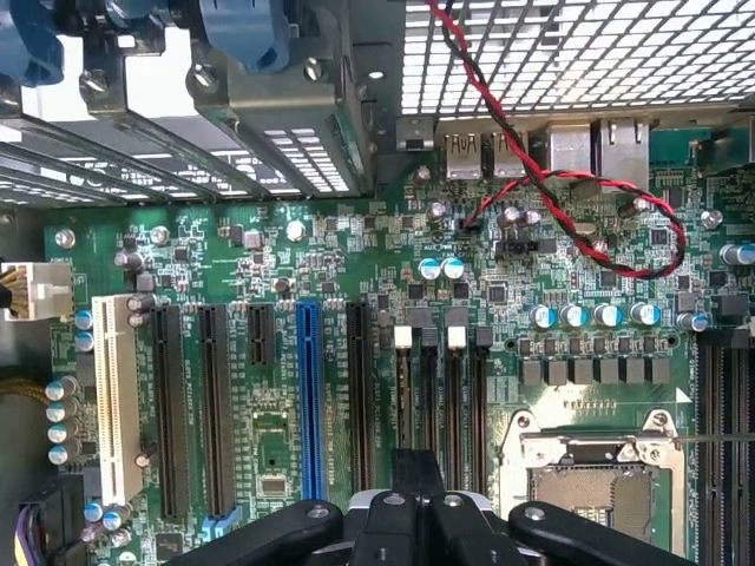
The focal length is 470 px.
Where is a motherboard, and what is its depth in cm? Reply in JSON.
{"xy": [276, 344], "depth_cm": 19.9}
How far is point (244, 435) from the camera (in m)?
0.201
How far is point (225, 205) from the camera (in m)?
0.197
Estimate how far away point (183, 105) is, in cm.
9.2
